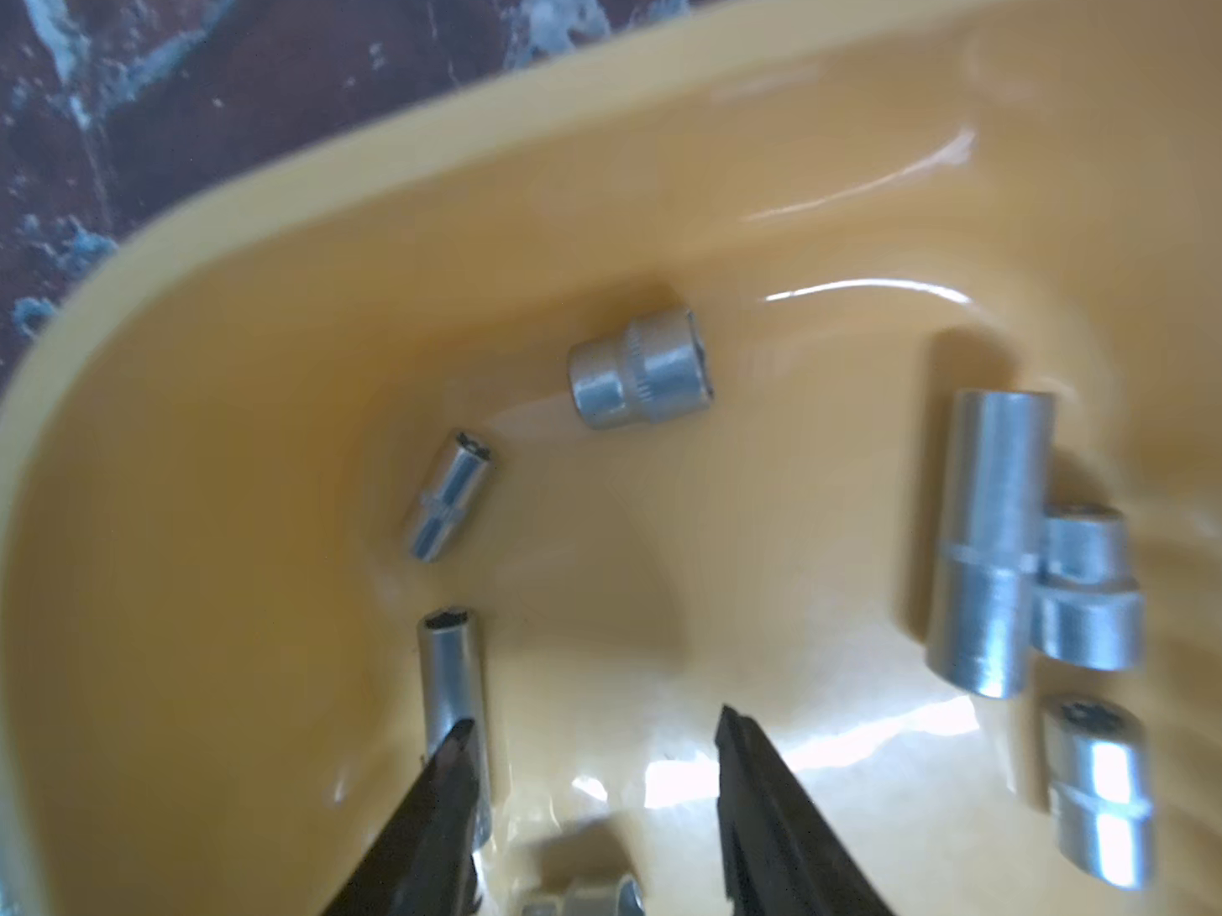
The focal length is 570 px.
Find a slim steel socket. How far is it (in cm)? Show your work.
Pixel: (992, 513)
Endpoints: (973, 692), (1005, 391)
Apparent size = sqrt((1005 - 973)**2 + (692 - 391)**2) = 303 px
True size ~ 4.8 cm
Depth = focal length * true size / apparent size = 570 * 4.8 / 303 = 9.0 cm
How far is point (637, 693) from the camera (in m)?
0.116
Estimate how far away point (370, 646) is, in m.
0.112
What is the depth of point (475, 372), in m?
0.111
